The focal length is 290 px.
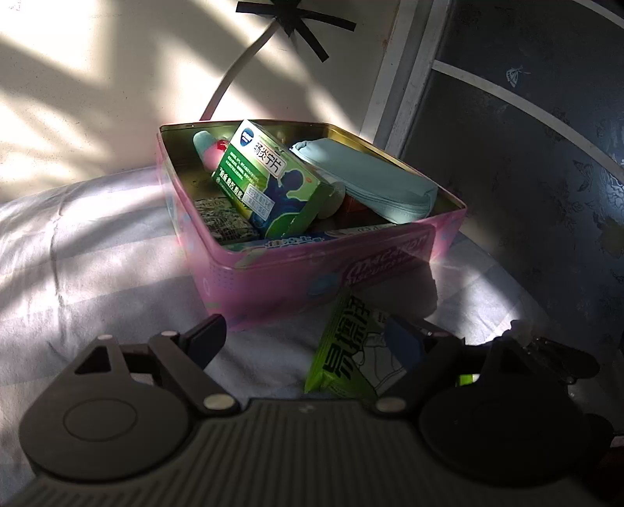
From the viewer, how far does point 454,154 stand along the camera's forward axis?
0.510 metres

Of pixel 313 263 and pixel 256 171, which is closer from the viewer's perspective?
pixel 313 263

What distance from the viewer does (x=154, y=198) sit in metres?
0.317

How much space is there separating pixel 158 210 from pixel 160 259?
0.286ft

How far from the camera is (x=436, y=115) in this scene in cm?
51.3

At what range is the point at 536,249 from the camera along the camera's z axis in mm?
414

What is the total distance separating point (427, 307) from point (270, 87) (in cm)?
40.3

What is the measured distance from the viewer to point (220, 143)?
342 millimetres

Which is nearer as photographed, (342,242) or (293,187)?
(342,242)

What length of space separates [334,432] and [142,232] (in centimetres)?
27.6

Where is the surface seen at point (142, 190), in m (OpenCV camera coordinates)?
(-0.207, -0.078, 0.328)

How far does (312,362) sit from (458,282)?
8.52 inches

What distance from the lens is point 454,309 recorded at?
268 millimetres

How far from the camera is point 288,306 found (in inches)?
8.31

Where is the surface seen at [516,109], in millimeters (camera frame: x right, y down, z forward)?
(378, -251, 370)

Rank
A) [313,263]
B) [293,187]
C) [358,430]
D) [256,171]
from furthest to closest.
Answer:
1. [256,171]
2. [293,187]
3. [313,263]
4. [358,430]

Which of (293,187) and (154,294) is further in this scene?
(293,187)

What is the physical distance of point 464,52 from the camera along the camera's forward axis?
0.407 m

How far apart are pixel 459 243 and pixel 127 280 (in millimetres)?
408

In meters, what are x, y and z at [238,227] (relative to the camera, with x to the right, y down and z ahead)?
(-0.060, -0.021, 0.261)

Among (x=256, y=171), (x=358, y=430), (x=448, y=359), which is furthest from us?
(x=256, y=171)

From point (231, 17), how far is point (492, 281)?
20.12 inches

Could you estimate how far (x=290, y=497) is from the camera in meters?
0.035
